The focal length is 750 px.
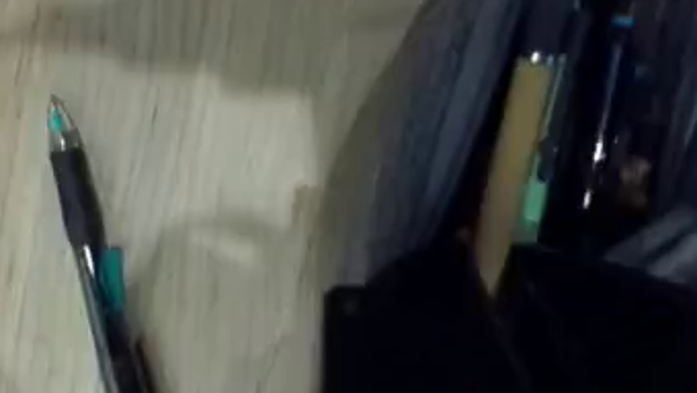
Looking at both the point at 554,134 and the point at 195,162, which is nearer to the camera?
the point at 554,134

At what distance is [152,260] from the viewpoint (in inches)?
10.44

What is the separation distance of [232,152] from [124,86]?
0.145ft

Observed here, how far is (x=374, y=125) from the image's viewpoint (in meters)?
0.27

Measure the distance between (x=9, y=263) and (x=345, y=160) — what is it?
0.13 metres

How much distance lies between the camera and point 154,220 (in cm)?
26.4

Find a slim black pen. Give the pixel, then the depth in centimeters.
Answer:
(105, 295), 26.0 centimeters

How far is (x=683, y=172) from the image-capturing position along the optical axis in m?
0.23

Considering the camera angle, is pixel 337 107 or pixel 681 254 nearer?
pixel 681 254

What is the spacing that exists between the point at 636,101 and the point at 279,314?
140 mm

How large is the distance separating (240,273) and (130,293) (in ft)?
0.13

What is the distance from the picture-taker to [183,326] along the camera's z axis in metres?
0.27

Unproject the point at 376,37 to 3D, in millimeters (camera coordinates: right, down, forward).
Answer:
(10, -56, 263)

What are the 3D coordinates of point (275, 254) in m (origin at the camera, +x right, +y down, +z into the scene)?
(-0.026, 0.021, 0.268)

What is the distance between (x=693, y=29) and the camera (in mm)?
230

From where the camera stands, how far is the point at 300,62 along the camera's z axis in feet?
0.86

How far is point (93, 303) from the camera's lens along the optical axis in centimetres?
26.0
